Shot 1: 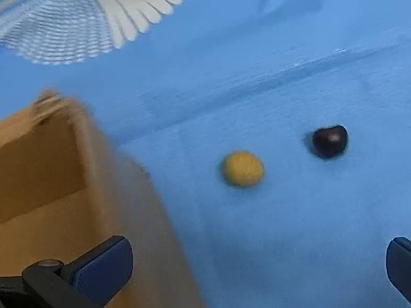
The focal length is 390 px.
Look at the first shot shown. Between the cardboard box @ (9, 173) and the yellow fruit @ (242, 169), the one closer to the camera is the cardboard box.
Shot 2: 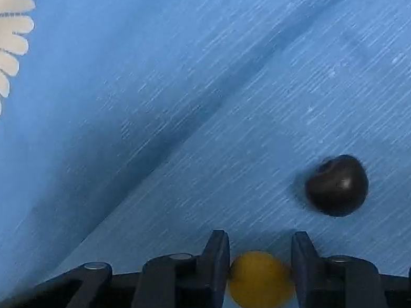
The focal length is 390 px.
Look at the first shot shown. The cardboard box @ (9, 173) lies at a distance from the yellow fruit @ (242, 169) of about sixteen centimetres.
